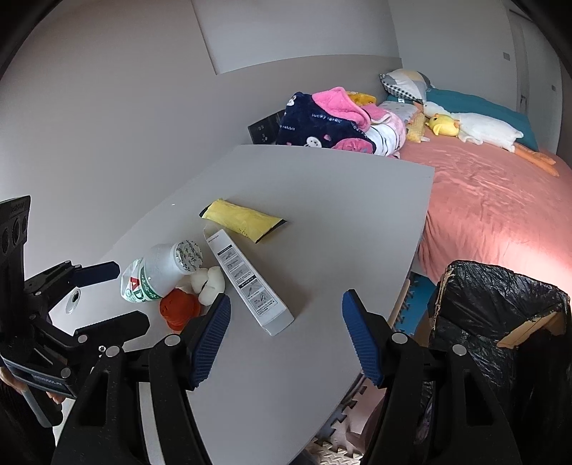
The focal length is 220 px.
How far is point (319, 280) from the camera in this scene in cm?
21.2

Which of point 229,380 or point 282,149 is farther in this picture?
point 282,149

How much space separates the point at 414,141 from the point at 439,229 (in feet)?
2.023

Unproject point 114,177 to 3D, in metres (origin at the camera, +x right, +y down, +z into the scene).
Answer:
(-0.357, -0.131, 0.335)

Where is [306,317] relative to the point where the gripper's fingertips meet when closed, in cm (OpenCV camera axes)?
(1.7, 3.2, 5.8)

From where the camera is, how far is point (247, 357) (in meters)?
0.172

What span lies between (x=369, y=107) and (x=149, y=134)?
0.754 metres

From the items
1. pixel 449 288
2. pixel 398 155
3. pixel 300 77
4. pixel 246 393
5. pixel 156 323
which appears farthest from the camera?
pixel 398 155

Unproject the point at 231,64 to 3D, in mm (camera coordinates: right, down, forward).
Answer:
(-149, -476, 436)

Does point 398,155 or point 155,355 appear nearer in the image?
point 155,355

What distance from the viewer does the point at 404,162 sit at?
12.77 inches

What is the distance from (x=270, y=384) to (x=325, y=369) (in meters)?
0.046

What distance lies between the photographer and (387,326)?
0.083 meters

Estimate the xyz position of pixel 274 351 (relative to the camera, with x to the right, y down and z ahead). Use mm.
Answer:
(-11, 95, 171)

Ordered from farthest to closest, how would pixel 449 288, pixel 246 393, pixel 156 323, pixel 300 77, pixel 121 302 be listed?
1. pixel 300 77
2. pixel 449 288
3. pixel 121 302
4. pixel 156 323
5. pixel 246 393

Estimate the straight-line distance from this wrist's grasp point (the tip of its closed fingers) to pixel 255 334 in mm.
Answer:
81

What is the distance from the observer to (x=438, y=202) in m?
0.620

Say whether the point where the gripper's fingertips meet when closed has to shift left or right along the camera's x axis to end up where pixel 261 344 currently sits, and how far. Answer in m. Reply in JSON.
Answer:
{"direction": "left", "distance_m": 0.023}

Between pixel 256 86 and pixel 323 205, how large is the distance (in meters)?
0.493

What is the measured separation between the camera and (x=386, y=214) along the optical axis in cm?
25.2

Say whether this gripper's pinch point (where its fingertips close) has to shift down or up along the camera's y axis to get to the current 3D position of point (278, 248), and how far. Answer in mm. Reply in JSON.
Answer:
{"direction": "up", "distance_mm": 28}

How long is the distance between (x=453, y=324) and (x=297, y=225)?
1.216ft

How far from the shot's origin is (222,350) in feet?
0.591

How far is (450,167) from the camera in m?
0.735

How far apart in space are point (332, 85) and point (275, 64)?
39.1 cm

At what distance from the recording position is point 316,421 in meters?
0.122
